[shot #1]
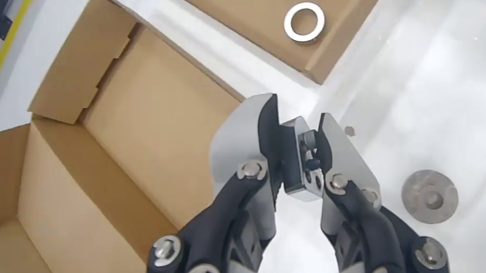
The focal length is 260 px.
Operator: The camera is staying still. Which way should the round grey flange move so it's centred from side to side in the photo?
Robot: left
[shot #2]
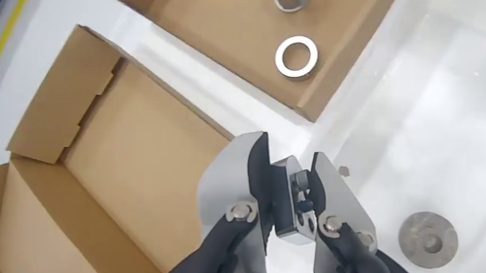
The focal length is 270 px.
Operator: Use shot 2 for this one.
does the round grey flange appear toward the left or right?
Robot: right
